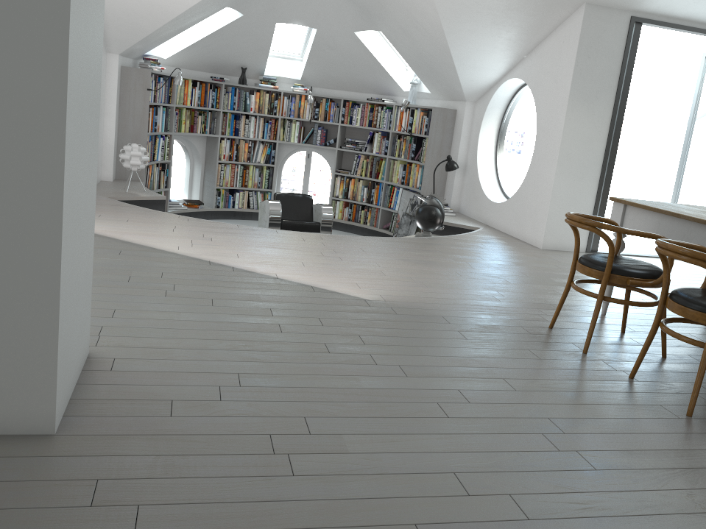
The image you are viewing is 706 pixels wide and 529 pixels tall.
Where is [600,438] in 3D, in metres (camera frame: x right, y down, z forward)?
(0.97, 0.68, 2.59)

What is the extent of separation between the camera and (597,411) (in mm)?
2844

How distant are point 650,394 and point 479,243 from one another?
3.65 metres

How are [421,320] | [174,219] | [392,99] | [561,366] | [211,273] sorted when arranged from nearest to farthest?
[561,366], [421,320], [211,273], [174,219], [392,99]

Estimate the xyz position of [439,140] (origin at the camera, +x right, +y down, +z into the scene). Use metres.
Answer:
(1.19, -1.70, 8.85)

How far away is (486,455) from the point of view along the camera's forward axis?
92.3 inches

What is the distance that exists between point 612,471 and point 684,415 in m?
0.80

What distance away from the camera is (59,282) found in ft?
6.62

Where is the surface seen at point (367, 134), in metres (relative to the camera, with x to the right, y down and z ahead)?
(0.23, -2.05, 10.19)

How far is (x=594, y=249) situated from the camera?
6947 millimetres

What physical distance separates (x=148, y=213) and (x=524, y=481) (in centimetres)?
472

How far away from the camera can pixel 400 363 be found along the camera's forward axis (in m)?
3.11

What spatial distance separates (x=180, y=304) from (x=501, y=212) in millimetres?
4972

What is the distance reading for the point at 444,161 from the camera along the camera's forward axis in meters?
8.41

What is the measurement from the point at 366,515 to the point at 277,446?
0.44 metres

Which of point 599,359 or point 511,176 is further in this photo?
point 511,176

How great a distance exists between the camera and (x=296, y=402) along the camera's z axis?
2572 mm

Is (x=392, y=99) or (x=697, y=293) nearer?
(x=697, y=293)

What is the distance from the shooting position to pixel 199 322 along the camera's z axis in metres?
3.33

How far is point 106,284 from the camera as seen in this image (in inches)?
148

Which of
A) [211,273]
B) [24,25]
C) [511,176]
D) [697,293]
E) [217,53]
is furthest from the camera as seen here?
[511,176]

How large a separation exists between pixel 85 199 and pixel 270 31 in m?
7.27

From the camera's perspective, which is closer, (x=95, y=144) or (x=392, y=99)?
(x=95, y=144)
